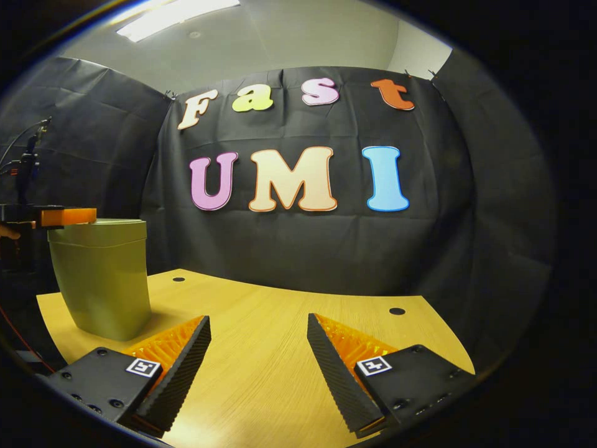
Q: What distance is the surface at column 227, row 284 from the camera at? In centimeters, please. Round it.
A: The surface at column 227, row 284 sits about 77 centimeters away.
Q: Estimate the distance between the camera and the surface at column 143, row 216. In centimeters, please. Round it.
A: About 93 centimeters from the camera.
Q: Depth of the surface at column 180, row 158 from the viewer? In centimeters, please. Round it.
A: Close to 97 centimeters.
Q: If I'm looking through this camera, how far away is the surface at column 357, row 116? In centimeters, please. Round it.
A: I'd estimate 75 centimeters.
